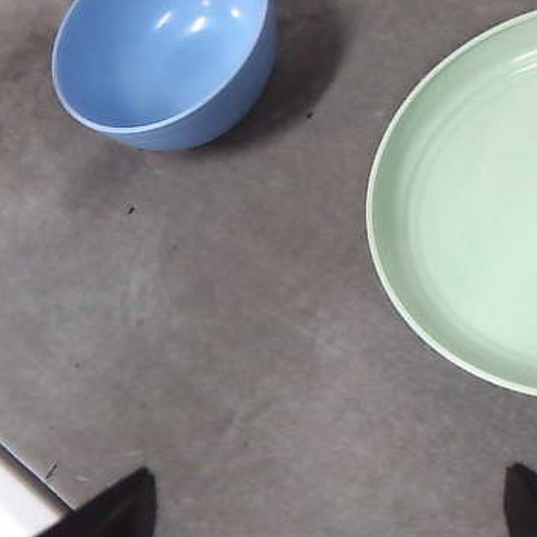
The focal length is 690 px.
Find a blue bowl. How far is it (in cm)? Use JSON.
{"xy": [165, 46], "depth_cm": 44.2}
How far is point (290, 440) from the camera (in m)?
0.343
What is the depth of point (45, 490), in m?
0.377
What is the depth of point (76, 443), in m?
0.380
